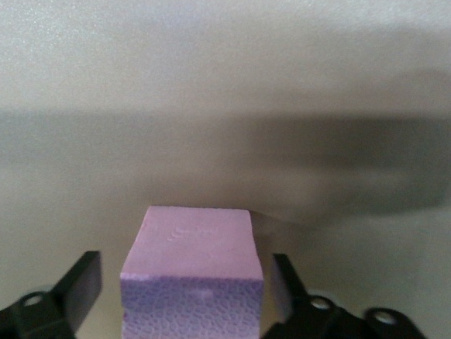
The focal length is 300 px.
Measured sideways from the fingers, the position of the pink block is 0.4 cm to the right.
